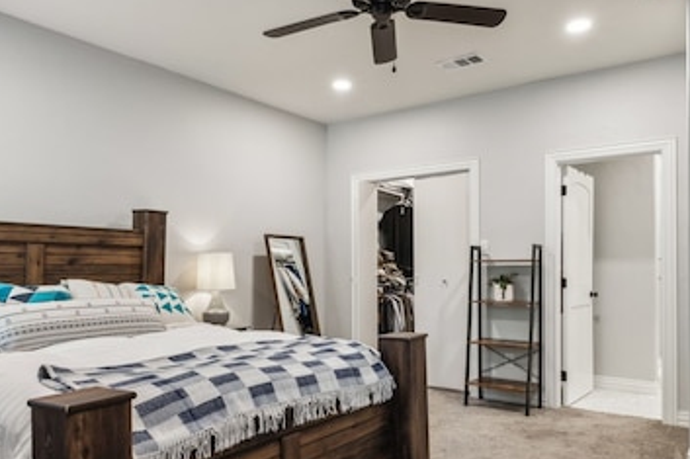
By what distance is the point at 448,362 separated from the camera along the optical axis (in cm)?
515

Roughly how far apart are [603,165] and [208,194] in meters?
3.68

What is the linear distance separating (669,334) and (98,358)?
369 centimetres

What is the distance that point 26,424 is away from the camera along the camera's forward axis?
5.20 ft

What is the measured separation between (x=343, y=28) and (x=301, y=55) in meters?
0.57

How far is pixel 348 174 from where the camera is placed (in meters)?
5.85

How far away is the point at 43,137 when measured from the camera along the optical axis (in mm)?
3766

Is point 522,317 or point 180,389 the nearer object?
point 180,389

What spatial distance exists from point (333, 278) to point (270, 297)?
0.81m

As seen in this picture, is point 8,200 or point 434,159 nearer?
point 8,200

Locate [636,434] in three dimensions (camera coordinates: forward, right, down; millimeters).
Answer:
(3697, 1998, 1412)

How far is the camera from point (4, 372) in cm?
198

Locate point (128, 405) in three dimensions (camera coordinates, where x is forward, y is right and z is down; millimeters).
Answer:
(1465, -564, 463)

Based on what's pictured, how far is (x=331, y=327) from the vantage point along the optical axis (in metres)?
5.86

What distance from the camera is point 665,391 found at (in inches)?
155

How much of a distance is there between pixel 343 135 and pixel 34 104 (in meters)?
2.97

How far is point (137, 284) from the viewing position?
3.88 metres

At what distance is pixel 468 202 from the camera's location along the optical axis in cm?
511

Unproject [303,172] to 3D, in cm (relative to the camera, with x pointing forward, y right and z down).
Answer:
(580, -41, -56)

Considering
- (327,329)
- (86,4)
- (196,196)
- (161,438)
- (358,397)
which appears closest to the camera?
(161,438)

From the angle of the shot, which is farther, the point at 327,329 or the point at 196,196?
the point at 327,329

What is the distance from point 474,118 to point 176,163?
8.45 feet

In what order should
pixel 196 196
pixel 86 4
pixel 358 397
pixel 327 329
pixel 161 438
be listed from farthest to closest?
pixel 327 329
pixel 196 196
pixel 86 4
pixel 358 397
pixel 161 438
